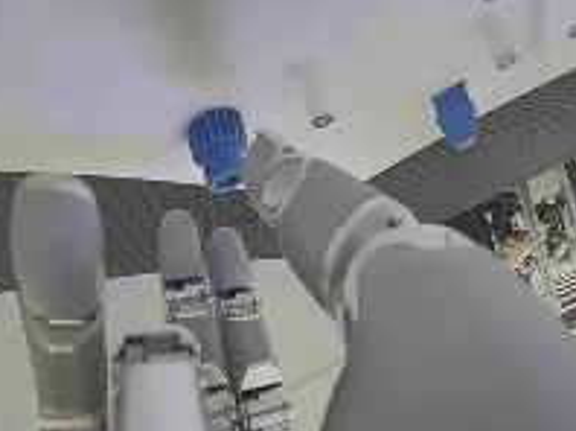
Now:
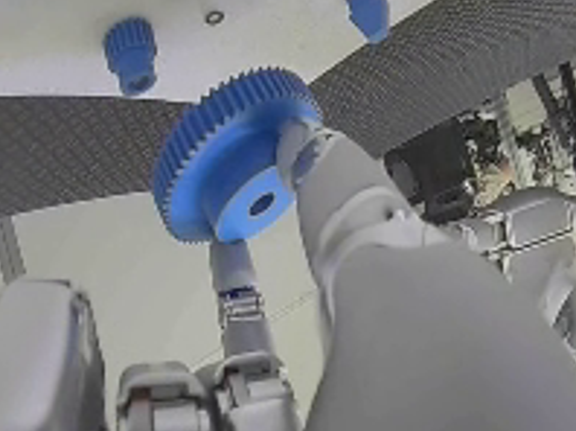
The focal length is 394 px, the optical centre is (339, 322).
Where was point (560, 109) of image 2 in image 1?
out of view
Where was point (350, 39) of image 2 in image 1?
[427, 137]
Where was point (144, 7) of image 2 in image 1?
[238, 99]
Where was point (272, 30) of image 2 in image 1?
[357, 128]
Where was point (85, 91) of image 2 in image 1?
[156, 178]
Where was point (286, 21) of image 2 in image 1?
[373, 120]
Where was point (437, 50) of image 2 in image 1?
[497, 142]
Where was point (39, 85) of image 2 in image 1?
[107, 171]
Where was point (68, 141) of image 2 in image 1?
[126, 222]
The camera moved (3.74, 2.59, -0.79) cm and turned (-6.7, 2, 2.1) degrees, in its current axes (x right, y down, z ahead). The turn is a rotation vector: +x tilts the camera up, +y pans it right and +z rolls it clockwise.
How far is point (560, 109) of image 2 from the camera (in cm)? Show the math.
Same point in image 1: out of view, so can't triangulate
Estimated depth ≈ 65.1 cm
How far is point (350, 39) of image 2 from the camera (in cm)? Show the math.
Same point in image 1: (427, 137)
Lens distortion: too large to triangulate
Estimated depth ≈ 24.4 cm
